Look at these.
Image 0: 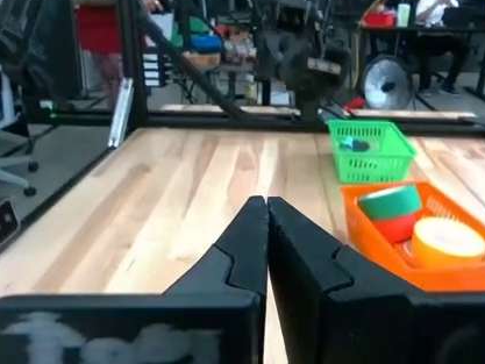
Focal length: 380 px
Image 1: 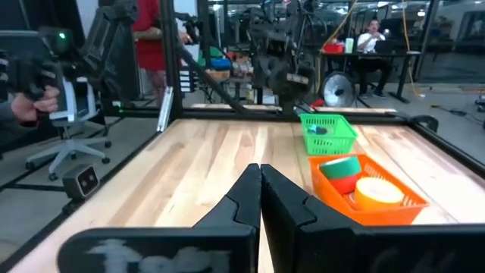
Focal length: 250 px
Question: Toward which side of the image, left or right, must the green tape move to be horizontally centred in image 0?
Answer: Left

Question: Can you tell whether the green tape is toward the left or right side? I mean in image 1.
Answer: Right

